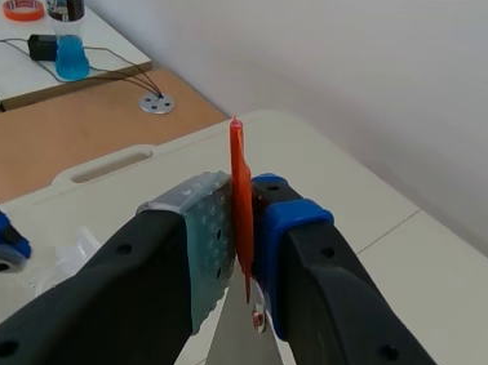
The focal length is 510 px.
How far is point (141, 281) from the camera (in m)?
0.085
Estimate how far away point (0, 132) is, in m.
0.933
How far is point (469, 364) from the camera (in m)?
0.482
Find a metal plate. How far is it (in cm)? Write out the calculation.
Pixel: (151, 103)
Endpoints: (139, 101), (173, 105)
Size in the image = sqrt((173 - 139)^2 + (105 - 101)^2) = 34 px
Real size ≈ 7.1 cm
Depth = focal length * real size / size in the image = 510 * 7.1 / 34 = 106.5 cm
